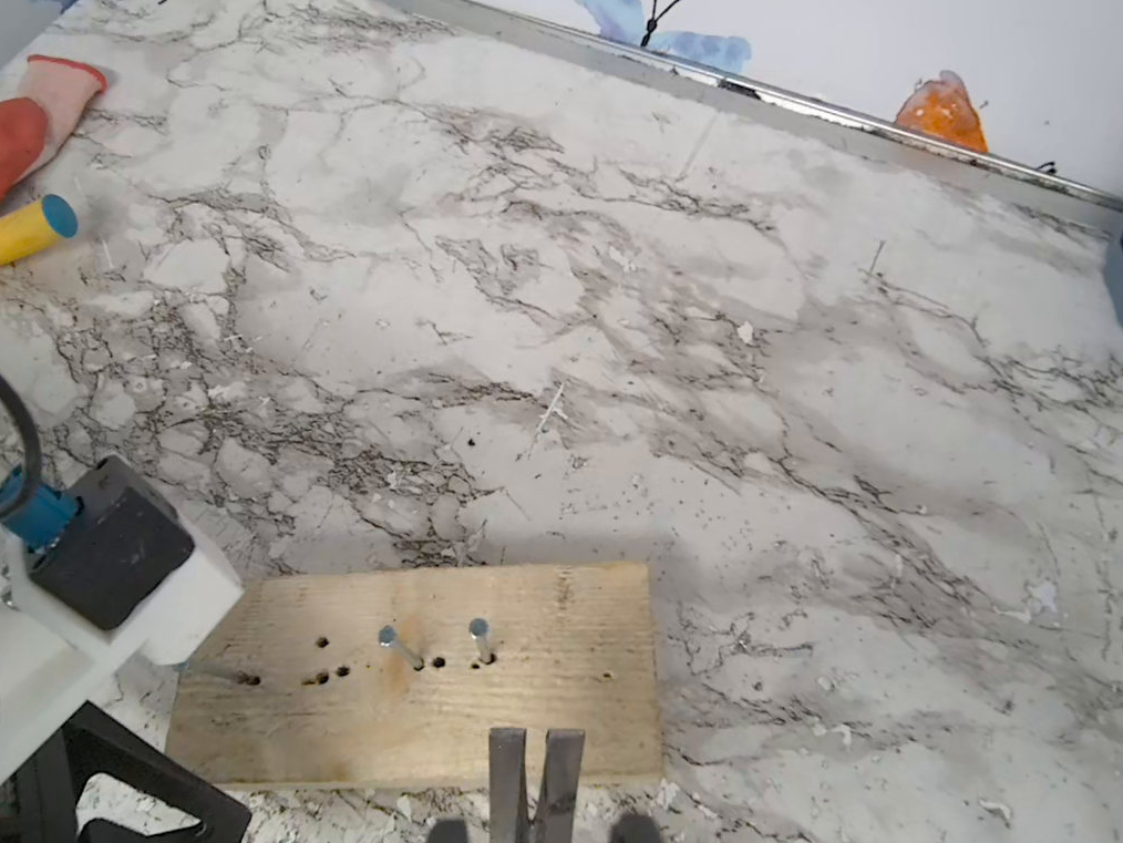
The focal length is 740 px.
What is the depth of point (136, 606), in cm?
18.6
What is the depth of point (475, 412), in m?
0.399
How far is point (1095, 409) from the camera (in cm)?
36.7
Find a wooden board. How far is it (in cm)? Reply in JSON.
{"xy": [343, 718], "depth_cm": 29.9}
